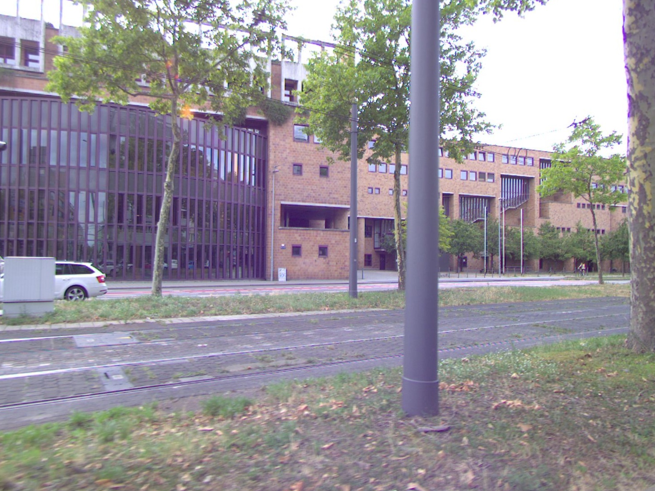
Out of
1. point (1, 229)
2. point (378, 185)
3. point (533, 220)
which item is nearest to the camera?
point (1, 229)

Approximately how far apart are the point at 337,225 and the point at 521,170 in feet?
175

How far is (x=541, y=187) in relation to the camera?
3194 cm

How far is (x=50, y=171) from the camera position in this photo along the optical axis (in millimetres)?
27656

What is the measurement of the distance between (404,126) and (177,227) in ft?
96.0

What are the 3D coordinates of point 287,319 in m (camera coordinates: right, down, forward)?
(-1.02, 1.79, 11.07)

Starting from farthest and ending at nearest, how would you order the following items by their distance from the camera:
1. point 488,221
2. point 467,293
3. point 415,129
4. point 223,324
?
point 488,221 → point 467,293 → point 223,324 → point 415,129

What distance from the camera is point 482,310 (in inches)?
557

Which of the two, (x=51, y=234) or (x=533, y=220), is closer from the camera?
(x=51, y=234)

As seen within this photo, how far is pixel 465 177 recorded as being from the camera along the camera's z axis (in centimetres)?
7492

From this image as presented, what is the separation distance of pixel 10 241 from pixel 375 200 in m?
50.2

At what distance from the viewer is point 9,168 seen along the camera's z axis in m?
27.3

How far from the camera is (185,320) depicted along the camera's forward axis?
10506mm

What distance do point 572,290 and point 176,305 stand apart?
1958cm

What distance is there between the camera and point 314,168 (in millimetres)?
37831

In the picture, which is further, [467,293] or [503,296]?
[503,296]

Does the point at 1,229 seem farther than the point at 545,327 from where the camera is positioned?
Yes

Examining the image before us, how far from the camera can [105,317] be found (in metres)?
10.5

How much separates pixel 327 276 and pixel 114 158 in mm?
18880

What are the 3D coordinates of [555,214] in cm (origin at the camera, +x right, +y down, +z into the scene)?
(4038, -533, 8226)

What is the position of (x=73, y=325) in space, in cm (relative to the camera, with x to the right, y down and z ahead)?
(-565, 171, 943)

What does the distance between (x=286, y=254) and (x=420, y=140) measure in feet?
108

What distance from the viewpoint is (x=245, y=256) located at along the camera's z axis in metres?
35.3
